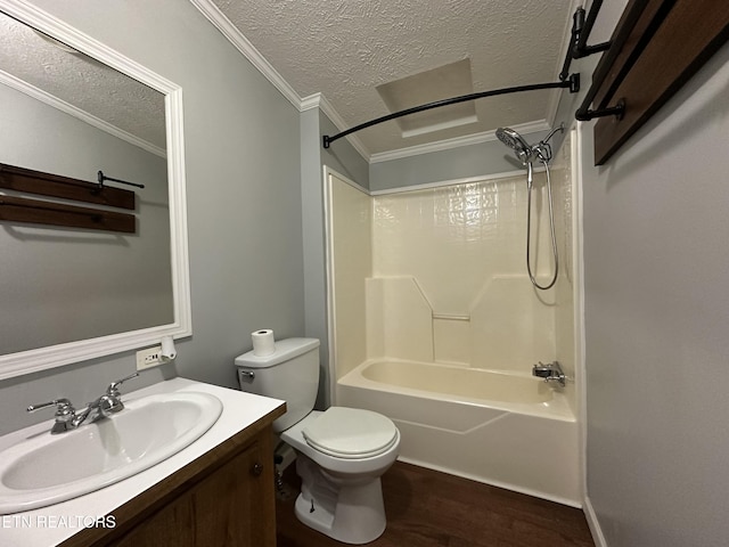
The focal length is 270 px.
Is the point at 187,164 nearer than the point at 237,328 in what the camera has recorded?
Yes

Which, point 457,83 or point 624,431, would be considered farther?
point 457,83

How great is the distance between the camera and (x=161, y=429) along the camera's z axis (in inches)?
33.6

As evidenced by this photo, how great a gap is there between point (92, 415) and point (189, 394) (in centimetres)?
23

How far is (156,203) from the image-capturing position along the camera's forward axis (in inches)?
41.4

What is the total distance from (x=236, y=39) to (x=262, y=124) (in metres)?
0.38

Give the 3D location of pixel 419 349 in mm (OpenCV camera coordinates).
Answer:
(485, 664, 2398)

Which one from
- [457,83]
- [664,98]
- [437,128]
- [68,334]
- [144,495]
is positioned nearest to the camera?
[144,495]

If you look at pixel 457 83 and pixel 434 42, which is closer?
pixel 434 42

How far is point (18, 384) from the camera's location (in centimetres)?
71

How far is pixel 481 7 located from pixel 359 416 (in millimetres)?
1981

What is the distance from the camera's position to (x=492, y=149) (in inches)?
85.3

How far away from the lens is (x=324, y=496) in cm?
135

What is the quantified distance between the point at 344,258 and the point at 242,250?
83 centimetres

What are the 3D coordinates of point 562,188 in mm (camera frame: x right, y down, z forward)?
(1143, -491, 1581)

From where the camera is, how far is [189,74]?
1167 mm

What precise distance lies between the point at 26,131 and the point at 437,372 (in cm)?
248

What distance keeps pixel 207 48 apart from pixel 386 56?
0.87 metres

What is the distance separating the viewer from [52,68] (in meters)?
0.82

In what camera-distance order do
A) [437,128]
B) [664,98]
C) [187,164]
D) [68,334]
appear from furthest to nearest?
[437,128] > [187,164] > [68,334] > [664,98]

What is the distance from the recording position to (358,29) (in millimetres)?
1296

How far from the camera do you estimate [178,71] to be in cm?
112

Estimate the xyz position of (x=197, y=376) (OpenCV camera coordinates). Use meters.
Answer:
(-0.71, 0.44, 1.16)
